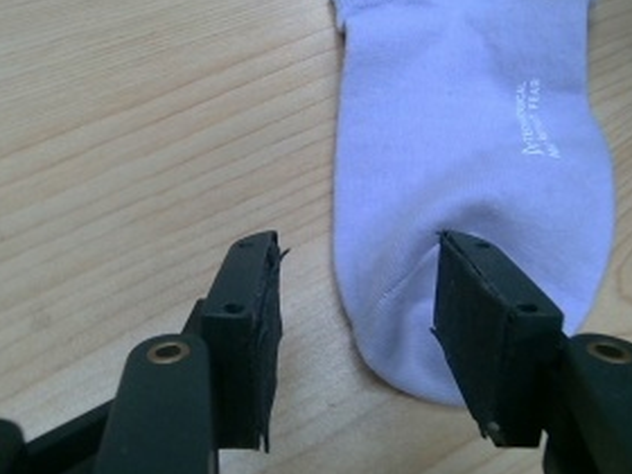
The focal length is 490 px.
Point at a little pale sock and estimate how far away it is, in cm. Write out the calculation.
Pixel: (472, 150)
Opposite edges: (334, 189), (612, 186)
Apparent size = sqrt((612 - 334)**2 + (189 - 186)**2) = 278 px
True size ~ 8.3 cm
Depth = focal length * true size / apparent size = 490 * 8.3 / 278 = 14.6 cm
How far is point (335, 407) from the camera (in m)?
0.123
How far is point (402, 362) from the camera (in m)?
0.112
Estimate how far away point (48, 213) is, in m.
0.148
